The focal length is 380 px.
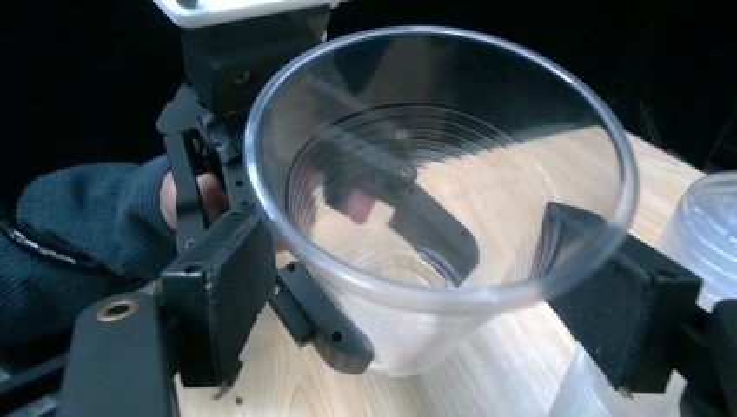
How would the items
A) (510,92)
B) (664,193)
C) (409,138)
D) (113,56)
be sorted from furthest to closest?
(113,56) > (664,193) > (409,138) > (510,92)

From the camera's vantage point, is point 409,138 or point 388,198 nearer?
point 409,138

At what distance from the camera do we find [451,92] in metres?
0.104

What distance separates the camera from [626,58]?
1189mm

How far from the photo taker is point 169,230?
23.8 cm

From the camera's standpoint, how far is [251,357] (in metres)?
0.292

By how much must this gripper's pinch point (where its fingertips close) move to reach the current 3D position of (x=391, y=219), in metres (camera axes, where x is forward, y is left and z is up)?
(0.041, -0.001, 0.004)

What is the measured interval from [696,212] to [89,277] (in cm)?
34.3

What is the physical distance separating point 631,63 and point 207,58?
143.9 cm

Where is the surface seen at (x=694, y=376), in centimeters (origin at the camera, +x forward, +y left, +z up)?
(6.5, -5.7, -2.9)

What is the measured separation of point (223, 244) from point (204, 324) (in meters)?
0.015

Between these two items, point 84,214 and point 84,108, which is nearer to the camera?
point 84,214

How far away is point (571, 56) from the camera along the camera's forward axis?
3.762 feet

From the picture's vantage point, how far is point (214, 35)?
128 mm

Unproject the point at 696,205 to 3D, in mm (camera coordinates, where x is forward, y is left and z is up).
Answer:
(117, -103, 1)

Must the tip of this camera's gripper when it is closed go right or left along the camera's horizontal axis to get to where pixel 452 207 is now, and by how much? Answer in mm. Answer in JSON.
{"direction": "right", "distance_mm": 21}

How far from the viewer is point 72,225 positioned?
25.7cm

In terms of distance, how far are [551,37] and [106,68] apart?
1.145 m

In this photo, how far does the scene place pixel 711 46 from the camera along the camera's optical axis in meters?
1.059

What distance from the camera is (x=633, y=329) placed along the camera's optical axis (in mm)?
70

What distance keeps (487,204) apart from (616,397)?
108 mm

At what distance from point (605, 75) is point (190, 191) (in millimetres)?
1456

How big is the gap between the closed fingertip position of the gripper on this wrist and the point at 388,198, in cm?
3.4

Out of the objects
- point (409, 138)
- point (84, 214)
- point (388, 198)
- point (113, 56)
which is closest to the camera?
point (409, 138)

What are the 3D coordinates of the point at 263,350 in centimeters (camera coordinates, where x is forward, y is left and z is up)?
(29.6, 8.1, -11.1)

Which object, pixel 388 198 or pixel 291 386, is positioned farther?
pixel 291 386

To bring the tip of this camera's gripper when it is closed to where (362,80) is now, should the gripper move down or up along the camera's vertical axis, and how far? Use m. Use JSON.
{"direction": "up", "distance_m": 0.041}
